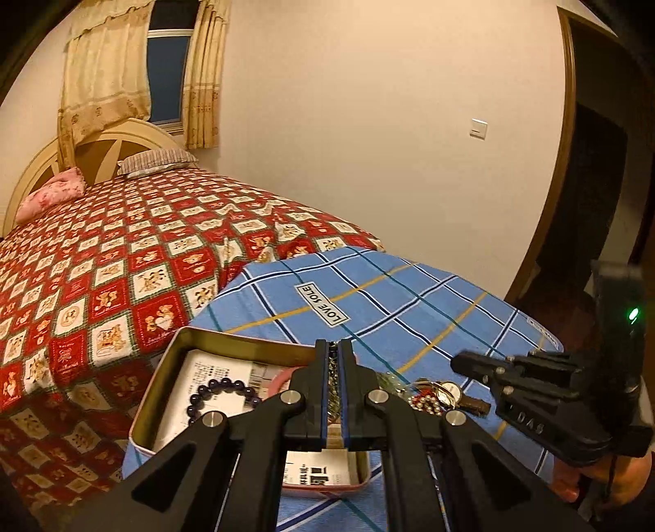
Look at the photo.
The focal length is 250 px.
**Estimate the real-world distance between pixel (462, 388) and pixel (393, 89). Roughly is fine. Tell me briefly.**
approx 155 cm

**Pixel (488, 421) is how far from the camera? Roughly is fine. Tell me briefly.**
23 cm.

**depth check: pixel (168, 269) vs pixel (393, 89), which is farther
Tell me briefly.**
Pixel (393, 89) is the more distant one.

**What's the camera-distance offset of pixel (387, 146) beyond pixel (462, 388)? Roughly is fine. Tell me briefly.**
It's 105 cm deeper.

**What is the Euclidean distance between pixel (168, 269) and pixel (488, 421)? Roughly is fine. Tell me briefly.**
Around 57 cm.

